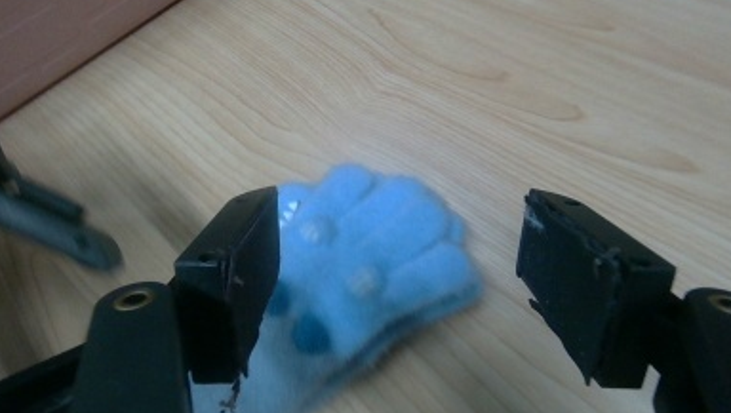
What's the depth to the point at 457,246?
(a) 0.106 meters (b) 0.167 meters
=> b
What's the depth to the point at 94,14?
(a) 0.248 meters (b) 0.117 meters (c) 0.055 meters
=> a
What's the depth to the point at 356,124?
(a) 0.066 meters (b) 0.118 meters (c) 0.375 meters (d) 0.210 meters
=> d
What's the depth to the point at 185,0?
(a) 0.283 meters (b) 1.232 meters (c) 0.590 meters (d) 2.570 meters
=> a
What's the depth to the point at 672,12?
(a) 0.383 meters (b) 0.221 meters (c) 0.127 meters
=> b
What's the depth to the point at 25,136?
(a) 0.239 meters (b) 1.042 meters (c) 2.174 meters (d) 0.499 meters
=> a
